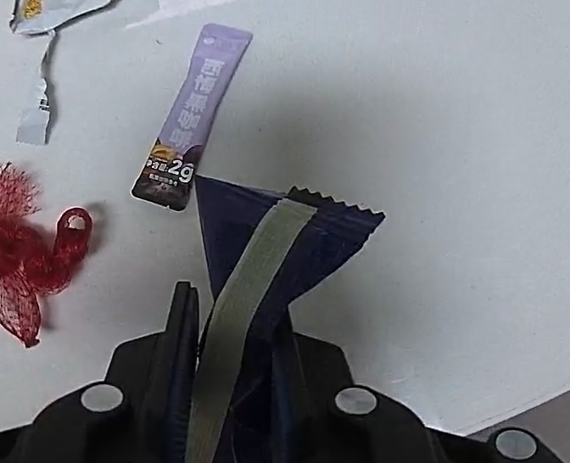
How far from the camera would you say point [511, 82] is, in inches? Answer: 10.0 in or so.
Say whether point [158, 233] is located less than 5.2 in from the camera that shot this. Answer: nope
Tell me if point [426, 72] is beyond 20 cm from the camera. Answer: yep
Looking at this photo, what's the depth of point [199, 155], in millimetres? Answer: I'd estimate 249 mm.
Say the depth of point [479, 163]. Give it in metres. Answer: Looks like 0.244 m.
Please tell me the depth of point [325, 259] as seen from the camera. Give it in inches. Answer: It's 4.2 in away.
